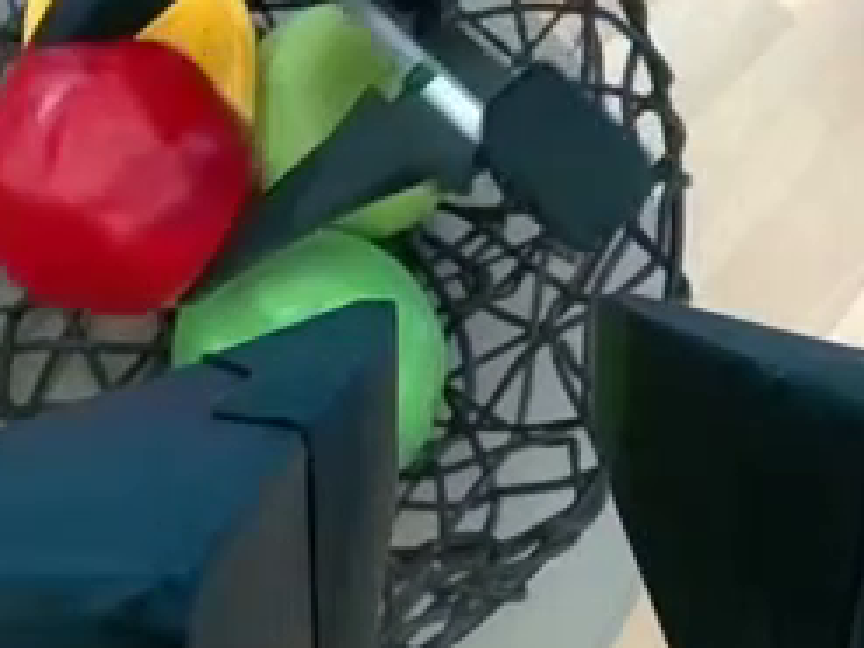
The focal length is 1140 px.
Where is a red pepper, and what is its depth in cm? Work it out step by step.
Pixel: (103, 173)
Edges: (26, 289), (181, 56)
Apparent size = sqrt((181 - 26)^2 + (289 - 56)^2) = 280 px
True size: about 6.8 cm
Depth = focal length * true size / apparent size = 1140 * 6.8 / 280 = 27.7 cm
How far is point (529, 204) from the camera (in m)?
0.258
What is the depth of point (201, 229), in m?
0.277
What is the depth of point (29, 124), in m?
0.266
